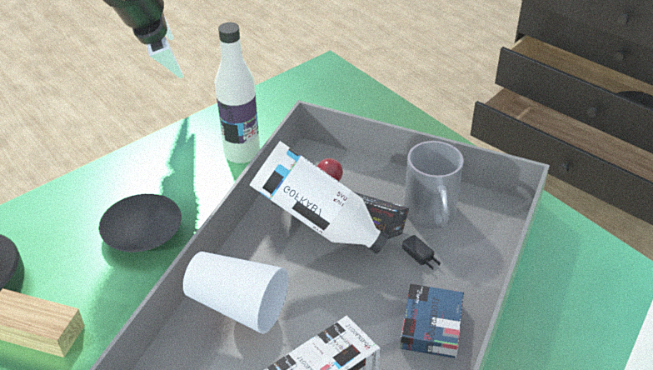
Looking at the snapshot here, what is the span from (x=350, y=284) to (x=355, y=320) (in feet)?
0.198

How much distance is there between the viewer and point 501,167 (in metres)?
1.148

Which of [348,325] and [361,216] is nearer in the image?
[348,325]

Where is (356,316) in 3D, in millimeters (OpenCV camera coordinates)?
(39, 171, 1011)

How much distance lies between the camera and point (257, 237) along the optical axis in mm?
1117

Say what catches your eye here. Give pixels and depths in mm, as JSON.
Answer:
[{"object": "block", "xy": [32, 322], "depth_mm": 967}, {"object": "box", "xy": [432, 321], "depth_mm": 971}, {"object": "bottle", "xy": [317, 199], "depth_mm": 978}]

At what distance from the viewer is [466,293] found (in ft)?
3.403

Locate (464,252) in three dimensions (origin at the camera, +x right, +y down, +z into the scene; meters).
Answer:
(0.194, 0.094, 1.092)

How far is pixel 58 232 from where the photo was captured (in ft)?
3.708

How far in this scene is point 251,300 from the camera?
0.885 m

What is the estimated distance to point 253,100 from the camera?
117.8 cm

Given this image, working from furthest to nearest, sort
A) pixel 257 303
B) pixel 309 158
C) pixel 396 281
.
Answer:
1. pixel 309 158
2. pixel 396 281
3. pixel 257 303

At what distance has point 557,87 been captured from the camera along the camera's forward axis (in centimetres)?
211.4

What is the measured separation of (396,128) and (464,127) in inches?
55.40

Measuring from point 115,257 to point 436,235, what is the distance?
45.8 cm

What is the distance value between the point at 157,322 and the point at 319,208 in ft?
0.823

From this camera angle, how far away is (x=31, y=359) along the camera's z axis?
38.16 inches
